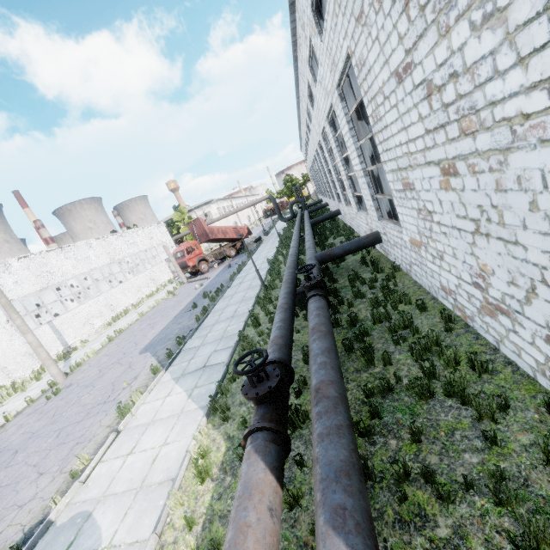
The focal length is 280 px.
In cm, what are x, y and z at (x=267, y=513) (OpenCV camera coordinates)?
(-8, 262, 302)

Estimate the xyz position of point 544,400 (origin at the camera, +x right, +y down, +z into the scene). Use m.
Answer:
(3.73, 1.74, 3.80)

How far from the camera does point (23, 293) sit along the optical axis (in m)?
19.8

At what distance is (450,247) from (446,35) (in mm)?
3582

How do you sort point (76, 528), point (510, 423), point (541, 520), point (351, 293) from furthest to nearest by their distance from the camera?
point (351, 293) > point (76, 528) > point (510, 423) > point (541, 520)

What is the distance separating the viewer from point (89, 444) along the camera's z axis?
800 cm

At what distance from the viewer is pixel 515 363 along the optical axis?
4832 millimetres

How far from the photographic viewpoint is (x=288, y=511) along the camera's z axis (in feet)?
13.2

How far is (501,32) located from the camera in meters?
2.73

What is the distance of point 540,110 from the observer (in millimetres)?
2629

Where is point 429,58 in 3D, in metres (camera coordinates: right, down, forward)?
(2.25, -3.15, 4.01)

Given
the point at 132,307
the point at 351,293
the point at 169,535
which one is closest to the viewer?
the point at 169,535

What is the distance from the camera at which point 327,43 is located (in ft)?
28.9

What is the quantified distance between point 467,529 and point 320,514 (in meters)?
1.86

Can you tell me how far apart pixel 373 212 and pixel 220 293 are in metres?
11.4

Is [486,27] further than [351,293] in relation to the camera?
No

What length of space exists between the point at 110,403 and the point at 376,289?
10438mm

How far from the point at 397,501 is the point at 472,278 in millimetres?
3954

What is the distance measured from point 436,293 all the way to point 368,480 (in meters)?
5.28

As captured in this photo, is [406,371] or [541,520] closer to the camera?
[541,520]

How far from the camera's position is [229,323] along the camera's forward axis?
12602 millimetres

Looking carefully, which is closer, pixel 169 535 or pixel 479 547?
pixel 479 547

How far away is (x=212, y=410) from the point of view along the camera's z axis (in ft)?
22.7
